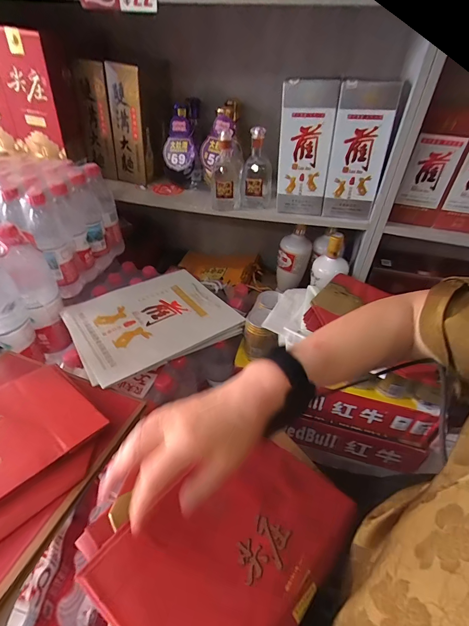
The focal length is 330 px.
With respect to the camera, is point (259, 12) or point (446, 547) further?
point (259, 12)

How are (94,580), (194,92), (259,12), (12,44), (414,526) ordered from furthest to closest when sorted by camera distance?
(194,92)
(12,44)
(259,12)
(94,580)
(414,526)

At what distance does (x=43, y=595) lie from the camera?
44.8cm

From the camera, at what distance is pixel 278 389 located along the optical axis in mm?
318

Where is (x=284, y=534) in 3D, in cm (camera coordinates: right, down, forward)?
(5.5, 24.4, 36.6)

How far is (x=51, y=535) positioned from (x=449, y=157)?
0.835 meters

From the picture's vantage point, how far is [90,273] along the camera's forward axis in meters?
0.788

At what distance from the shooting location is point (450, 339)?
1.020ft

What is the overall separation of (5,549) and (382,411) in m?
0.586

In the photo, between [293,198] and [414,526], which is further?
[293,198]

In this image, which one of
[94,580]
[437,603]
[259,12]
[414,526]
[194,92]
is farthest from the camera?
[194,92]

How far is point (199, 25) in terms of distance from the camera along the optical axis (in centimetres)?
79.6

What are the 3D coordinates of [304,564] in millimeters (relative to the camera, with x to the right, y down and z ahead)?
(73, 261, 344)

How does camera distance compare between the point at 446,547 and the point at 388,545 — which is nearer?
the point at 446,547

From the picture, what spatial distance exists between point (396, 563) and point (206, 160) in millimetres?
791

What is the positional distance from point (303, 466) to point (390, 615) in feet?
0.665

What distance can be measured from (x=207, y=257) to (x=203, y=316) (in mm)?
557

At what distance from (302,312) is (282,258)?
29.4cm

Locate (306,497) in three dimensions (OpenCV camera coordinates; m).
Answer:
(0.088, 0.226, 0.408)

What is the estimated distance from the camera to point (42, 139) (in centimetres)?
78.6

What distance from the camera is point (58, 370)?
536 millimetres

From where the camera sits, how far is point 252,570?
331 millimetres

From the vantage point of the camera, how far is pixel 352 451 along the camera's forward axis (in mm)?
698
